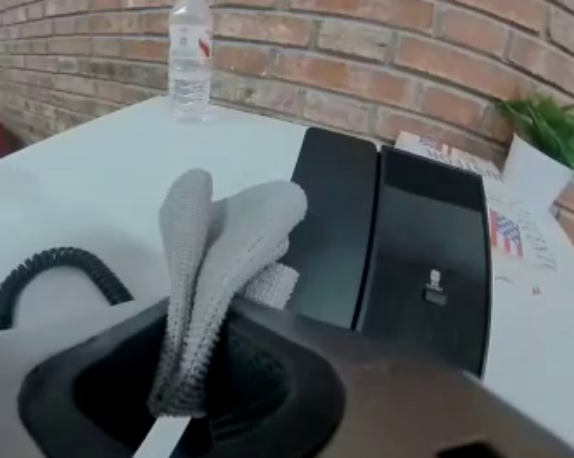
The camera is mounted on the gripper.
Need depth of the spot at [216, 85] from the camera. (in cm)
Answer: The spot at [216, 85] sits about 44.2 centimeters away.
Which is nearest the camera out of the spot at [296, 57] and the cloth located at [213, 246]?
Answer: Going with the cloth located at [213, 246].
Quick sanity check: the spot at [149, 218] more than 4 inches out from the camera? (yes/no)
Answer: Yes
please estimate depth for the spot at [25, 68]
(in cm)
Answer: It's about 49.0 centimeters away.
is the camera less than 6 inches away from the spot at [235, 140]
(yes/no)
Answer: No
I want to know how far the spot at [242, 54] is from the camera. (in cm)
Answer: Close to 39.8 centimeters.
